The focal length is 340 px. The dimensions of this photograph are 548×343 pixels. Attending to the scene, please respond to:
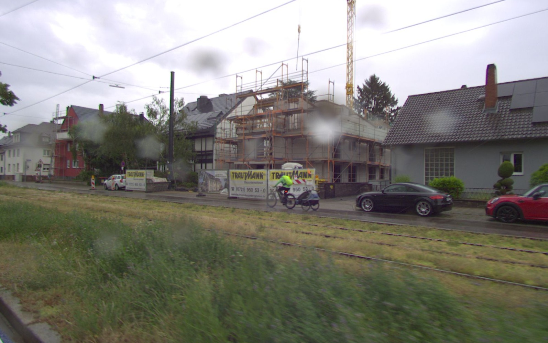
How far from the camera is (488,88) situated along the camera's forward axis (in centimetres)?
2222

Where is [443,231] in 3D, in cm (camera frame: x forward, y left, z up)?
(912, -447, -152)

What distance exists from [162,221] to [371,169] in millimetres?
30414

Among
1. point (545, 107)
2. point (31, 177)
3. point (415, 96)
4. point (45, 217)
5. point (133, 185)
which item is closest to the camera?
point (45, 217)

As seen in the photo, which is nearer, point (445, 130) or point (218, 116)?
point (445, 130)

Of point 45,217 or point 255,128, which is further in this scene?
point 255,128

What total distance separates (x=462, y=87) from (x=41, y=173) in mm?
71599

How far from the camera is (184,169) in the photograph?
37.8 metres

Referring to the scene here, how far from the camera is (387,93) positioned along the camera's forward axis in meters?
66.0

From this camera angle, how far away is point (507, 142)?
19948 millimetres

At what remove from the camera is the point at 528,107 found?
20650mm

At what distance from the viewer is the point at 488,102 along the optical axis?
22.2 metres

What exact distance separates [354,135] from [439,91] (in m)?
7.14

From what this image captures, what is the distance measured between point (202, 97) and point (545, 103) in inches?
1393

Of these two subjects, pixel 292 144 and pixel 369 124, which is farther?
pixel 369 124

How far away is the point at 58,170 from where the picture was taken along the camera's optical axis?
190ft

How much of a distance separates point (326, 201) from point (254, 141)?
19.3 meters

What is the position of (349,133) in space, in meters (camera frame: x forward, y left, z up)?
(28.17, -6.16, 3.03)

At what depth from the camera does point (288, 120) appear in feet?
101

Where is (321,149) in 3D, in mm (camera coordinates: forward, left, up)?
(28590, -3966, 1729)

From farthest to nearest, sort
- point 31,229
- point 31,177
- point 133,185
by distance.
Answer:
point 31,177 → point 133,185 → point 31,229

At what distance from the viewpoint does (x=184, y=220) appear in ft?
36.2

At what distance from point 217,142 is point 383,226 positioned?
26627mm
